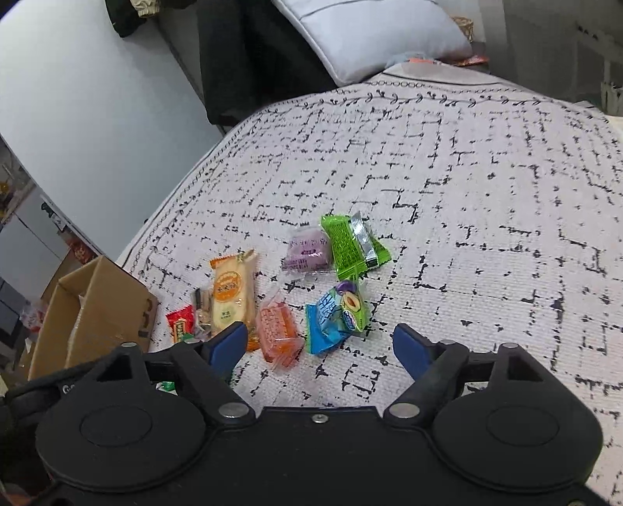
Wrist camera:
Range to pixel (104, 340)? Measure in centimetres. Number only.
21.7
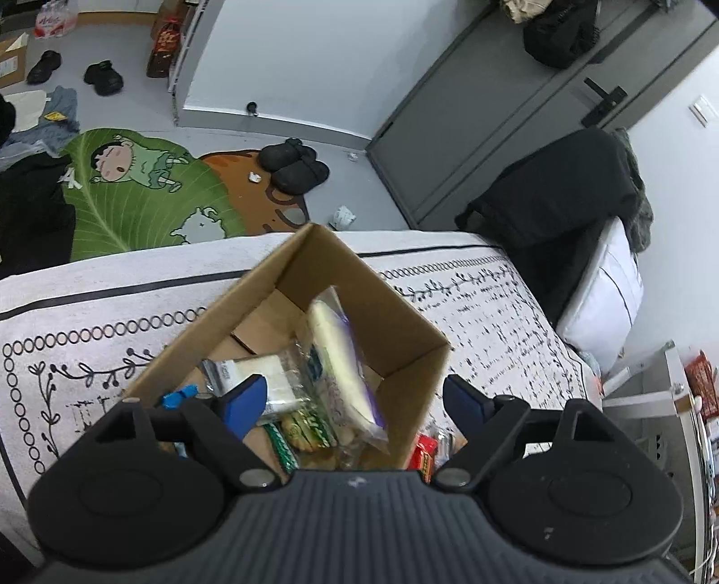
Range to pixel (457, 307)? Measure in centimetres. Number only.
44.9
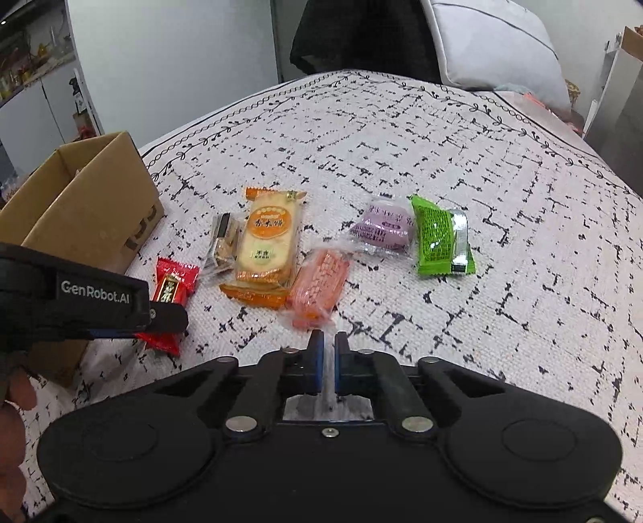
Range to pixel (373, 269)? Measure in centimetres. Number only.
19.7
